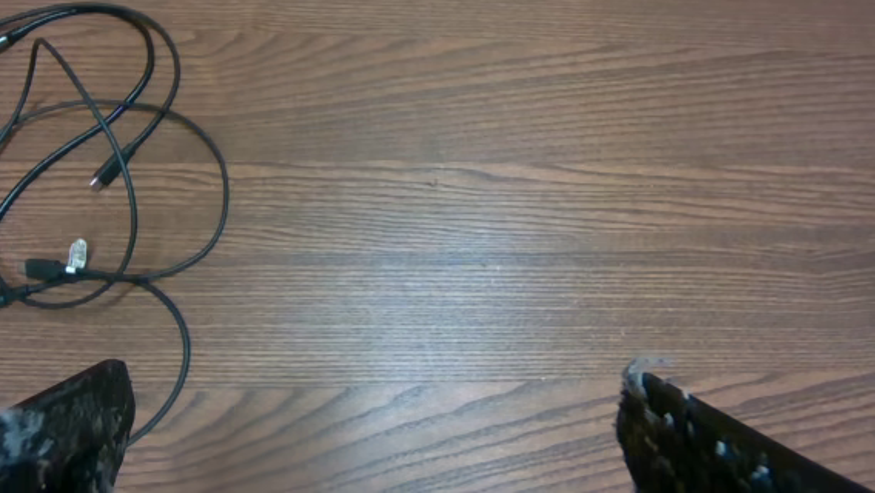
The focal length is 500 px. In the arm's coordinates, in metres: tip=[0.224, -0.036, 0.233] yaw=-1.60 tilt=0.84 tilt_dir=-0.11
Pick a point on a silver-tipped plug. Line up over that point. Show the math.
Silver-tipped plug: at (79, 256)
Spot straight below the gripper: (345, 410)
Offset right in the picture ≈ -0.180 m
Offset up in the picture ≈ 0.092 m
Picture right, in the arm's axes = (cos(yaw), sin(yaw)) = (cos(-1.60), sin(-1.60)) = (-0.029, -1.000)
Picture up, in the arm's axes = (-sin(yaw), cos(yaw)) = (1.000, -0.029)
Move = offset right * picture right + offset up * picture up = -0.180 * (-0.029, -1.000) + 0.092 * (1.000, -0.029) = (0.097, 0.177) m
Goal = tip + move = (0.224, -0.036) + (0.097, 0.177) = (0.321, 0.141) m
Length of the move = sqrt(0.097^2 + 0.177^2) = 0.202 m
Already lined up (within 0.02 m)? 0.202 >= 0.02, so no
